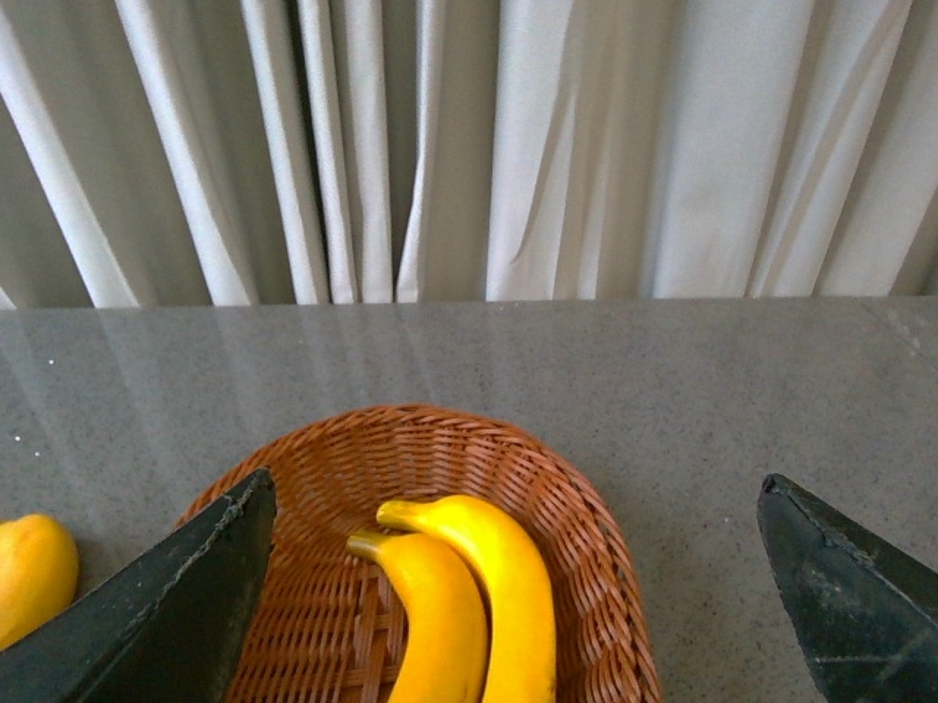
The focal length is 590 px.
**Question:** Gripper-to-apple basket at x=327, y=636 alignment offset, please. Use a full sentence.
**Answer:** The horizontal and vertical correction to target the apple basket at x=327, y=636 is 8.4 centimeters to the left and 21.3 centimeters down.

**Question:** The banana at x=506, y=563 is how far from the camera? Use a full sentence.
**Answer:** The estimated depth of the banana at x=506, y=563 from the camera is 30.0 centimeters.

**Question:** Quick one: depth of the apple basket at x=327, y=636? Use a full sentence.
**Answer:** From the viewpoint of this photo, the apple basket at x=327, y=636 is 30.8 centimeters away.

**Question:** What's the gripper-frame vertical offset between the gripper's line and the banana at x=506, y=563? Use a full sentence.
**Answer:** In tool coordinates, the vertical delta from the gripper's pointing axis to the banana at x=506, y=563 is 17.2 centimeters down.

